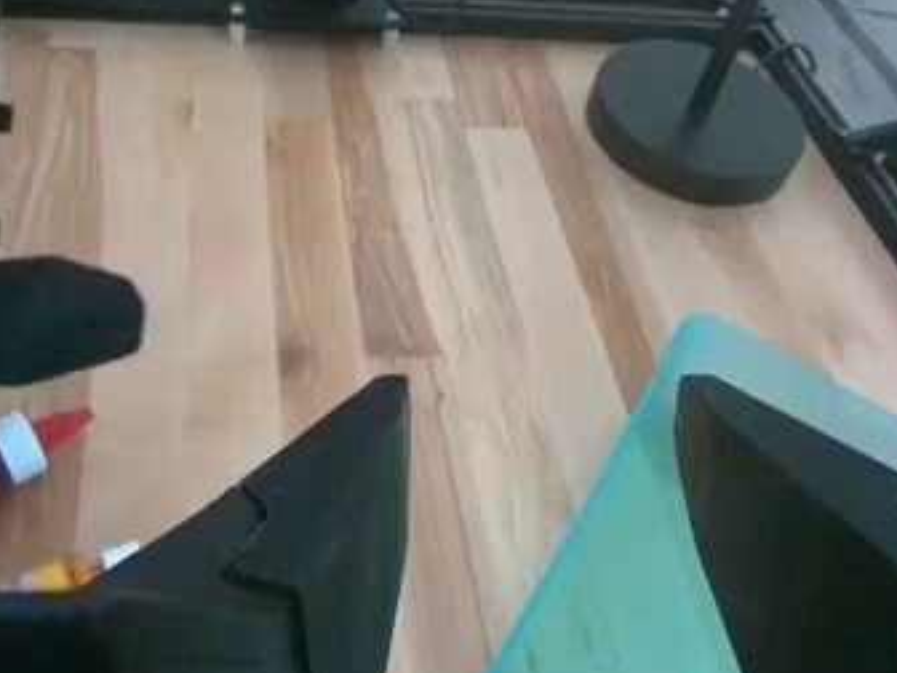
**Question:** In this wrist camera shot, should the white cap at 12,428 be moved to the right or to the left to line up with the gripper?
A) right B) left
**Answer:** A

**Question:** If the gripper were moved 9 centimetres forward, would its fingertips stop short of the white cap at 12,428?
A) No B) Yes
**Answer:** B

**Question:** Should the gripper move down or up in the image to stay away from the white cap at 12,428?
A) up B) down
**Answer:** A

